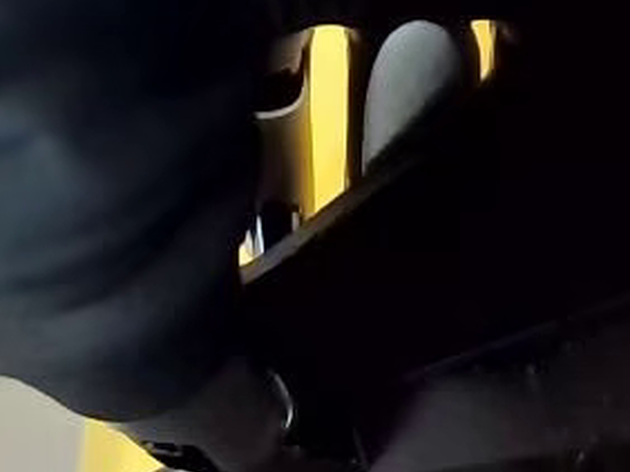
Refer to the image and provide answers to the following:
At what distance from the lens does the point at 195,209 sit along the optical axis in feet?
0.26

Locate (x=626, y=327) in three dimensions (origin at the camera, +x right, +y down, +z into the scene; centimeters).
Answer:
(4.4, 1.3, 9.7)

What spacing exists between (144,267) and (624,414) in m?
0.07

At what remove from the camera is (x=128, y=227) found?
71 millimetres

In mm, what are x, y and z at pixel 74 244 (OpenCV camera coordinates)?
(-23, 1, 69)

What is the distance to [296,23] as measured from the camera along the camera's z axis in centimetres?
8.0

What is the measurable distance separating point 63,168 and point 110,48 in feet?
0.04

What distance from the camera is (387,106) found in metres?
0.14

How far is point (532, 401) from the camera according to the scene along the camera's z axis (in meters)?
0.10

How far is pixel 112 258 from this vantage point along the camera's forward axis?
2.88 inches

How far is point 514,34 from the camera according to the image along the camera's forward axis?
0.11m

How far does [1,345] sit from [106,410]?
0.02m

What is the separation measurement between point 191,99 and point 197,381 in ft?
0.13

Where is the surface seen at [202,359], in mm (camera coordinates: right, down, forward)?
(-15, 16, 92)

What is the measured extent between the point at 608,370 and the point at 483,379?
0.085 feet

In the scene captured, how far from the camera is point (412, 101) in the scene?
137 mm

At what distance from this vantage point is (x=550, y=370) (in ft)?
0.34
